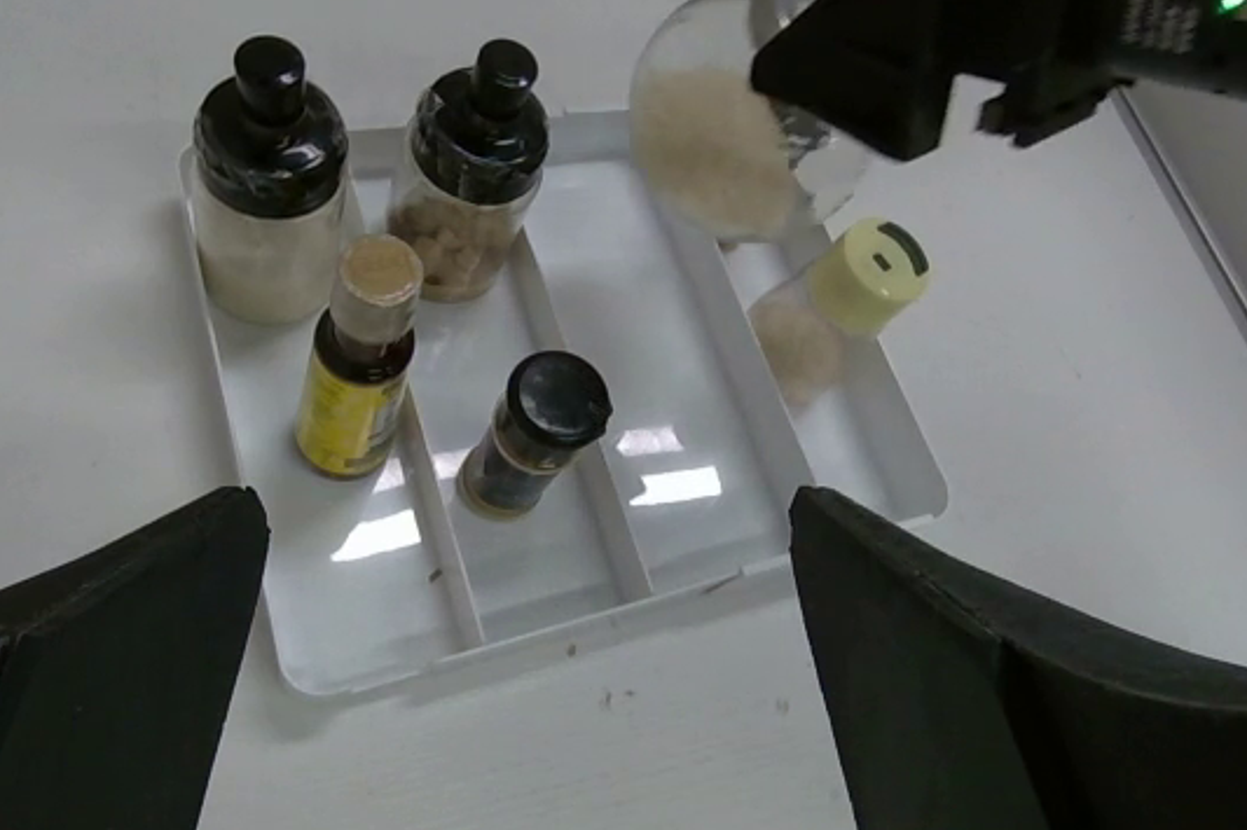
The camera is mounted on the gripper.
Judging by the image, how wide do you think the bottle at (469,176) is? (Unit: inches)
My estimate is 2.3 in.
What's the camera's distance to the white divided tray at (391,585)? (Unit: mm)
About 403 mm from the camera.
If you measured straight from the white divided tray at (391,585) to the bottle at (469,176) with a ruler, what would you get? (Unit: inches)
7.1 in or so.
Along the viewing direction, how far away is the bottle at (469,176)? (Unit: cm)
Looks like 38.2 cm.
